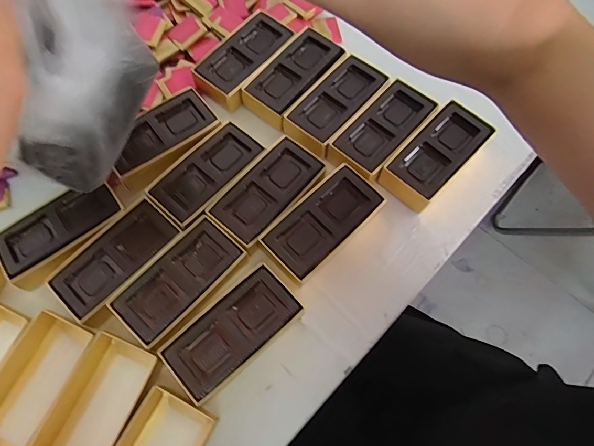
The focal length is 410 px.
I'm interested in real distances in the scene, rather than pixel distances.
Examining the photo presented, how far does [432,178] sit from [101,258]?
1.057 feet

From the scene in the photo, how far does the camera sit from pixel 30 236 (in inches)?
14.67

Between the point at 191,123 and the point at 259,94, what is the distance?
8.0 cm

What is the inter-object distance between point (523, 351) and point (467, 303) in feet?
0.538

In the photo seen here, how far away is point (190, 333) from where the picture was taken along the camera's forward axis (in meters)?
0.344

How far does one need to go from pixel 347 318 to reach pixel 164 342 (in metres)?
0.160

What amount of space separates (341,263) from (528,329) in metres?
0.875

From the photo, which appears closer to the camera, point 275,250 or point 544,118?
point 544,118

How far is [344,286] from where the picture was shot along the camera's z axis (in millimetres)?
386

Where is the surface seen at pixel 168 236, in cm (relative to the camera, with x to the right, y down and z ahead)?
(-11.9, 1.3, 37.4)

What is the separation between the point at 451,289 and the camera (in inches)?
43.43

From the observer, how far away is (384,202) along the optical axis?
39.1 centimetres

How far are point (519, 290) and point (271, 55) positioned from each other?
0.979 metres

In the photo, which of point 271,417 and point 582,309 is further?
point 582,309

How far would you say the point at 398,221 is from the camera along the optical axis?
0.417 meters

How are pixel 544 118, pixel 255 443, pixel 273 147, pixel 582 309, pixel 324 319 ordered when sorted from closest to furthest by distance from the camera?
1. pixel 544 118
2. pixel 255 443
3. pixel 324 319
4. pixel 273 147
5. pixel 582 309

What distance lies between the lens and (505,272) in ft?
3.733

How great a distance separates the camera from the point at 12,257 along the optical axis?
362 mm

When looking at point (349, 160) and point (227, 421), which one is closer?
point (227, 421)

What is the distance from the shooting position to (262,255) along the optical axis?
368mm

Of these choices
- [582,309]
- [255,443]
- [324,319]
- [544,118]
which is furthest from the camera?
[582,309]

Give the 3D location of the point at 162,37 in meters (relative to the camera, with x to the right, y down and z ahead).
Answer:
(-0.158, -0.217, 0.476)

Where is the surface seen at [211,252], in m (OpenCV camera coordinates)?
(-0.078, 0.027, 0.370)
